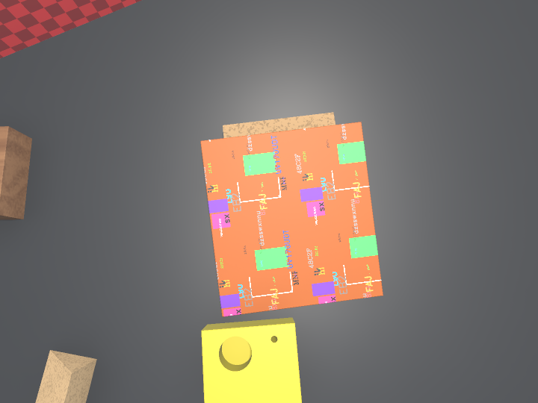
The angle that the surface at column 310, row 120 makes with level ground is 0 degrees.
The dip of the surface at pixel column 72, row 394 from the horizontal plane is 90 degrees.
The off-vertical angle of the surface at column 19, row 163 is 0 degrees.
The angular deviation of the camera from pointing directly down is 10 degrees.
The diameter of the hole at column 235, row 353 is 3 cm.
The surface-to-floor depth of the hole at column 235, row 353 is 2 cm.
